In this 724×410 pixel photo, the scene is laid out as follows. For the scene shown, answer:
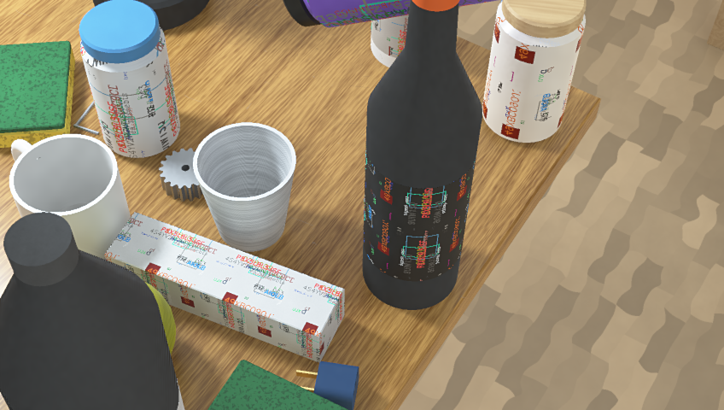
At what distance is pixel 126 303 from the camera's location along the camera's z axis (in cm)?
51.6

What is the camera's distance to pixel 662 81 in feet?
7.460

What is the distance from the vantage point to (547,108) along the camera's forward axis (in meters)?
0.888

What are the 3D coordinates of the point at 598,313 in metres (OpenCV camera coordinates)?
(0.428, 0.195, 1.911)

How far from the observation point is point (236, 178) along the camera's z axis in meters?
0.860

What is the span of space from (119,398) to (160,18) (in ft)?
1.792

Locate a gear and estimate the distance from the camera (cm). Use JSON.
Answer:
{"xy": [180, 176], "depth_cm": 87.4}

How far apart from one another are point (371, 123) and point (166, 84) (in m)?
0.246

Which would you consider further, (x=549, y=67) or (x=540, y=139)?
(x=540, y=139)

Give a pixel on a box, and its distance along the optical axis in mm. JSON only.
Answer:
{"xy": [231, 286], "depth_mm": 783}

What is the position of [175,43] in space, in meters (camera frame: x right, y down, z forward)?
(-0.176, -0.152, 0.997)

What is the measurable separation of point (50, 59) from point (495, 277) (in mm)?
1168

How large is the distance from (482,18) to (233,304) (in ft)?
5.665

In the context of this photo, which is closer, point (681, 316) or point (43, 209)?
point (43, 209)

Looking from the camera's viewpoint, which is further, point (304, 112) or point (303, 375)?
point (304, 112)

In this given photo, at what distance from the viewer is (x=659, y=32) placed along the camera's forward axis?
7.768 feet

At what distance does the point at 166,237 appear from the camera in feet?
2.656

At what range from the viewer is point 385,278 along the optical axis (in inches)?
31.32

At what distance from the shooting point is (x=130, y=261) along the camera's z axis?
79.5 centimetres
